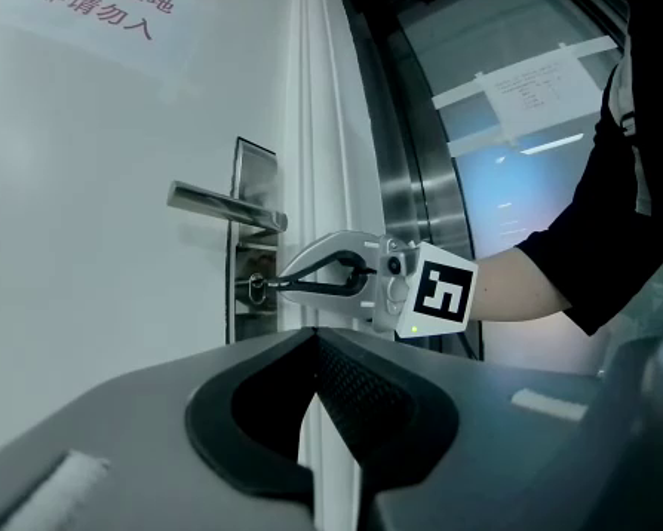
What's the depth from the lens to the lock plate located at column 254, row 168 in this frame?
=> Around 0.277m
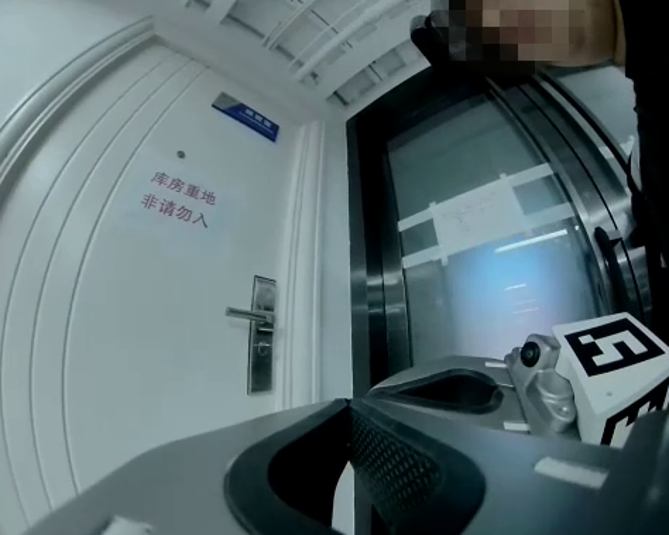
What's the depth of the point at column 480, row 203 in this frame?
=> Around 0.702m
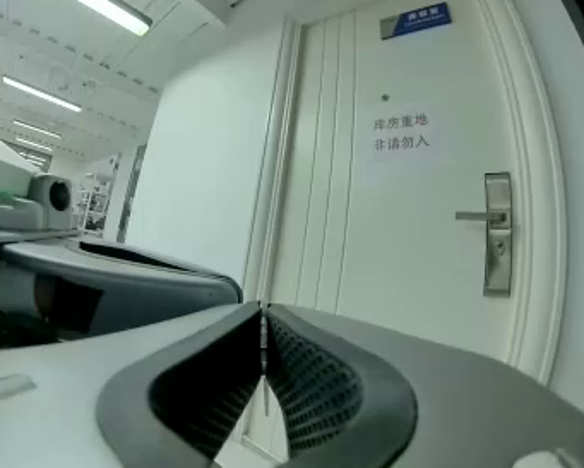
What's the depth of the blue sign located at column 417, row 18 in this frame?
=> Around 0.747m
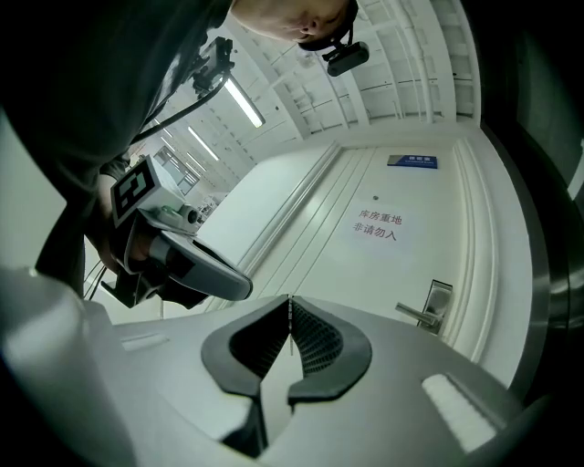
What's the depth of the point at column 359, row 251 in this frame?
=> Around 0.506m
